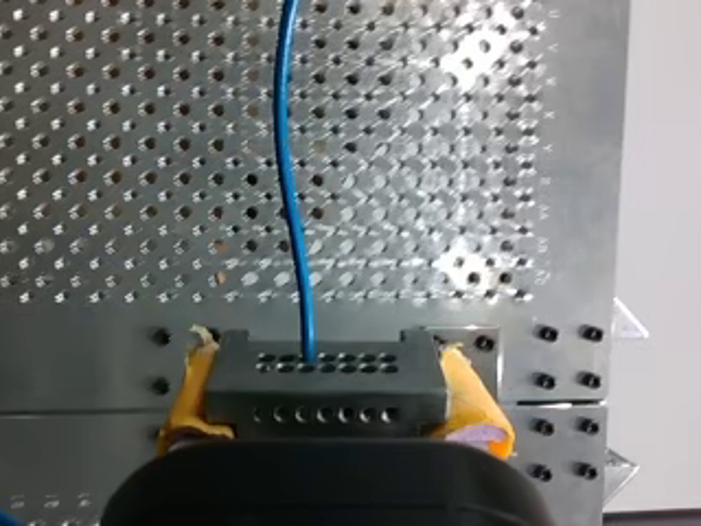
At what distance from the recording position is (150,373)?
39.3 cm

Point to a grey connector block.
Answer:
(325, 380)

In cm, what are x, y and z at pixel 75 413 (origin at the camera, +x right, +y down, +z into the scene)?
(-16.6, 9.0, 38.9)

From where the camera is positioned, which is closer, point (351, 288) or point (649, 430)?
point (351, 288)

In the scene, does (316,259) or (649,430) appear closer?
(316,259)

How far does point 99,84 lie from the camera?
378mm

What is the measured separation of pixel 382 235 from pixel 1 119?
0.759 feet

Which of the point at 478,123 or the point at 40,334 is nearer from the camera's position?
the point at 40,334

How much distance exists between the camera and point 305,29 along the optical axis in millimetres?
393

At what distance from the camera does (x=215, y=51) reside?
0.386 metres

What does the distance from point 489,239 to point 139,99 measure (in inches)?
8.97

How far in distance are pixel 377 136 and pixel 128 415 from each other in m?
0.227

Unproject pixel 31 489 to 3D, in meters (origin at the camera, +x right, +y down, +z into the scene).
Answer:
(-0.192, 0.137, 0.387)

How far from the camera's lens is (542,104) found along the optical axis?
0.417m

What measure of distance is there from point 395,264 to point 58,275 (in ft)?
0.665

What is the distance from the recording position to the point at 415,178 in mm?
410

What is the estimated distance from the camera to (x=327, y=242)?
0.403 metres

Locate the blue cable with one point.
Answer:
(292, 198)

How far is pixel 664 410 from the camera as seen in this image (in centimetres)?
46.4
